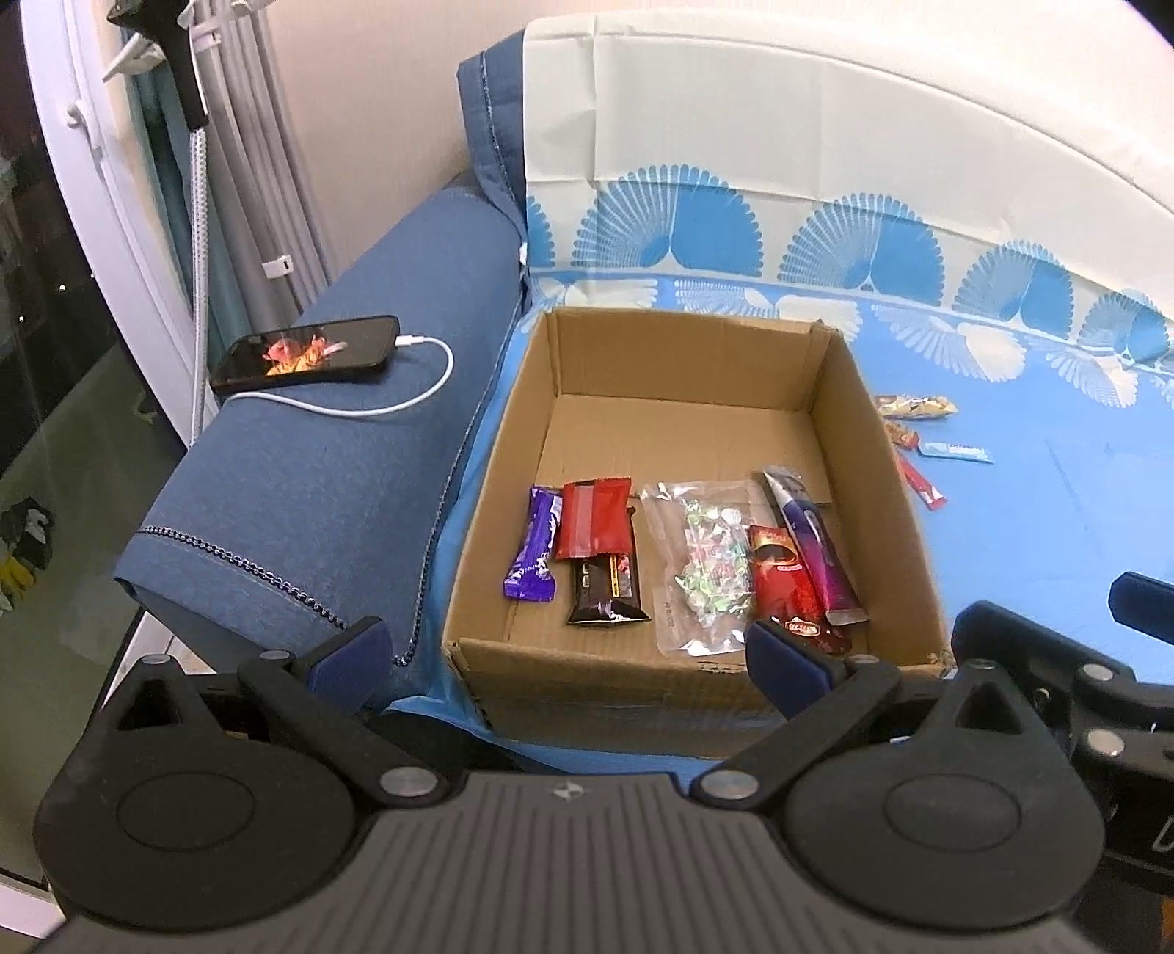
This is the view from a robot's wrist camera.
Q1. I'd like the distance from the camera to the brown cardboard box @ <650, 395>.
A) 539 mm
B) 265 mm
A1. A

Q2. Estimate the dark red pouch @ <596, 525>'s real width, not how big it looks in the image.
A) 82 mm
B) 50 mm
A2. B

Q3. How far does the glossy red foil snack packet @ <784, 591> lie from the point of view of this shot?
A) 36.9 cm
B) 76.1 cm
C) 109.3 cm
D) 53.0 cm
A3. A

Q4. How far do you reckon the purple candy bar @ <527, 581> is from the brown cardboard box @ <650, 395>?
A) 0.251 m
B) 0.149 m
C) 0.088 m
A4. A

